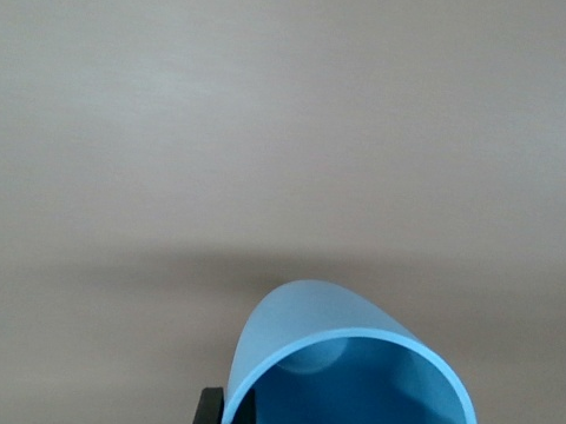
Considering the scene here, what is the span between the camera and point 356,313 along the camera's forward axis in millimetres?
160

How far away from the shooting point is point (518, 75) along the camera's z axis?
35.2 centimetres

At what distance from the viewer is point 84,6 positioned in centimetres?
30.3

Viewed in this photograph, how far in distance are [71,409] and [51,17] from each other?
0.284 meters

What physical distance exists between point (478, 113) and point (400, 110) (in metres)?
0.060

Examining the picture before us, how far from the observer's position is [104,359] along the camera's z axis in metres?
0.333

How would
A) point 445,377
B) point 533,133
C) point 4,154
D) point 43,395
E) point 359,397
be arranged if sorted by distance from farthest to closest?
point 533,133, point 43,395, point 4,154, point 359,397, point 445,377

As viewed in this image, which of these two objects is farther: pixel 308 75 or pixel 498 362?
pixel 498 362

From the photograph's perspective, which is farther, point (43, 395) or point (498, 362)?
point (498, 362)

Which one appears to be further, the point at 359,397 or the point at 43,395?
the point at 43,395

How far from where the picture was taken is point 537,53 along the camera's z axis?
352 mm

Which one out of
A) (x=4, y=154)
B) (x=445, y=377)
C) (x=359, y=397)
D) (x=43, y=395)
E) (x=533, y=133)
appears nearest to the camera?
(x=445, y=377)

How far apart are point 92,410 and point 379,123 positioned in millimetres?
309

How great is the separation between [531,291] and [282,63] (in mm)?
267

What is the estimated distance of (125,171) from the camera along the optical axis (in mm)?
320

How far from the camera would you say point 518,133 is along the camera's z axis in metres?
0.358

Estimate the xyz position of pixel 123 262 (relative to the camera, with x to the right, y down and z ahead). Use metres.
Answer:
(-0.117, 0.037, 0.327)

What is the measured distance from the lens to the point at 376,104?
1.117 feet

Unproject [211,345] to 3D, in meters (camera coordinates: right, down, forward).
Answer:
(-0.055, 0.103, 0.344)

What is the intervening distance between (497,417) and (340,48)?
32.9cm

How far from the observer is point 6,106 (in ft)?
0.994

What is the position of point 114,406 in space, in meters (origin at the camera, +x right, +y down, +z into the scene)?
(-0.131, 0.152, 0.339)

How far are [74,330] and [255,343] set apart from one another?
0.761 feet
